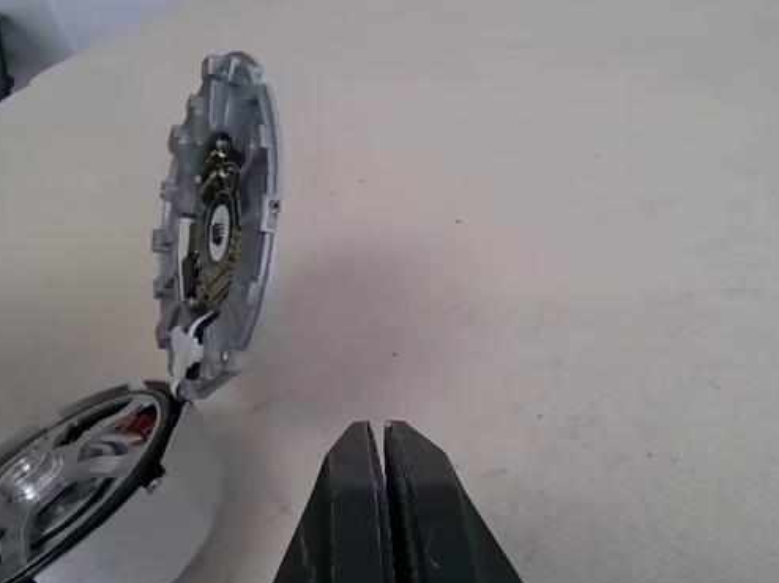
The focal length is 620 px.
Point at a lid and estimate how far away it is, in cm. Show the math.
Position in the image: (219, 193)
Edges: (192, 397), (239, 52)
Apparent size = sqrt((239 - 192)**2 + (397 - 52)**2) = 348 px
Physical size ~ 8.0 cm
Distance from the camera = focal length * physical size / apparent size = 620 * 8.0 / 348 = 14.3 cm
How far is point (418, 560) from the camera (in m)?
0.068
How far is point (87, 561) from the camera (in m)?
0.128
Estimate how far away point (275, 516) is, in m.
0.170
